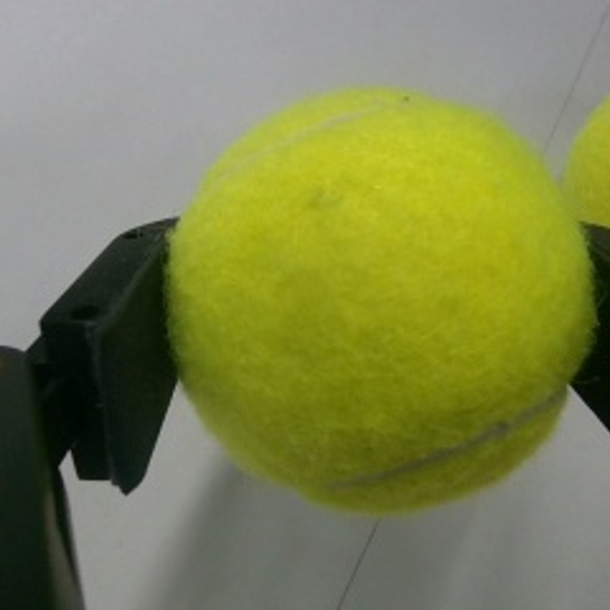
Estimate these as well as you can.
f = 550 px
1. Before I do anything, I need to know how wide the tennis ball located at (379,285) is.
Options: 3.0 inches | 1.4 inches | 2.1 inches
2.1 inches
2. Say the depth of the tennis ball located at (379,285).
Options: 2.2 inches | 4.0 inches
2.2 inches
